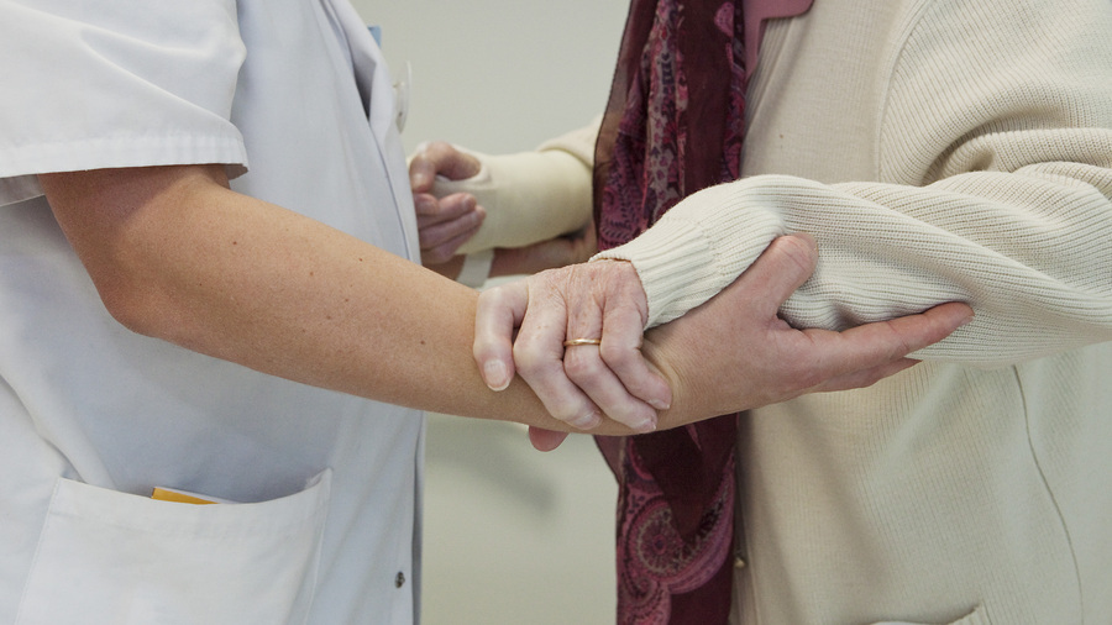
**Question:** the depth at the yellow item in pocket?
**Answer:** about 586 millimetres

